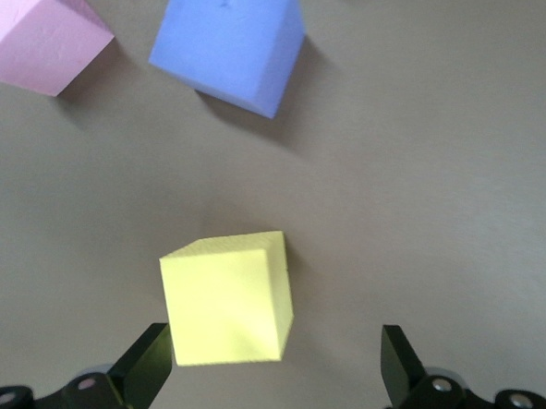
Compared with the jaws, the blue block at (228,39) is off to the left.
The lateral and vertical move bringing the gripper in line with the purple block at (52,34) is 13.6 cm left and 16.1 cm up.
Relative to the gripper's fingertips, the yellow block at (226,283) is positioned 2.8 cm left, 2.0 cm up and 2.9 cm forward.
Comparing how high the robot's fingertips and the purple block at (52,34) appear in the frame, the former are lower.
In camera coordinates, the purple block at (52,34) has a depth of 21.0 cm.
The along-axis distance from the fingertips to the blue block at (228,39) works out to 2.8 cm.
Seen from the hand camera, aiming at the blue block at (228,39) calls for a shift up.
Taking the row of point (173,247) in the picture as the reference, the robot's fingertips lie below it.
